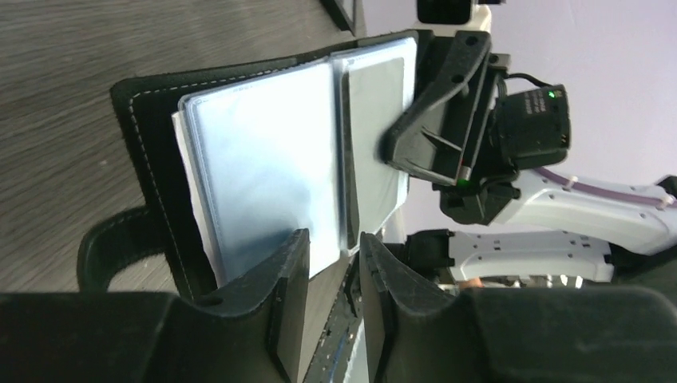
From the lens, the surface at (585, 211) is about 14.0 inches away.
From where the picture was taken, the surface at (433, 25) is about 10.1 inches away.
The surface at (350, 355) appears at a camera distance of 20.2 inches.
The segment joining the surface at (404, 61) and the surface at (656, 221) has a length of 14.1 inches.
